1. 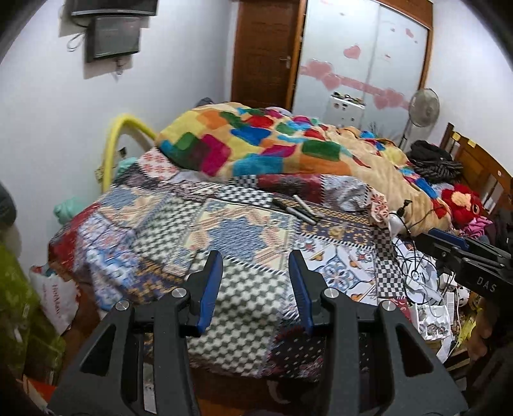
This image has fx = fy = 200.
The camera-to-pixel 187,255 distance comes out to 39.5 centimetres.
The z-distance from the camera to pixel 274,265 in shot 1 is 39.7 centimetres.
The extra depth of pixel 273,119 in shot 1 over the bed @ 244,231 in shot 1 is 53.6 centimetres.
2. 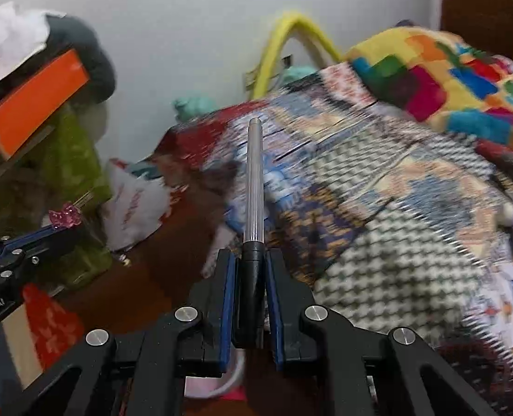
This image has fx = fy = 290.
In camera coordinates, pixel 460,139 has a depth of 54.2 centimetres.
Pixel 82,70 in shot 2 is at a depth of 50.3 centimetres.
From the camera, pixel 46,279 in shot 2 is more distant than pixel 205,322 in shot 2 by 70.7 centimetres.
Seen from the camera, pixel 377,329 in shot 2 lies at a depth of 34.3 centimetres.
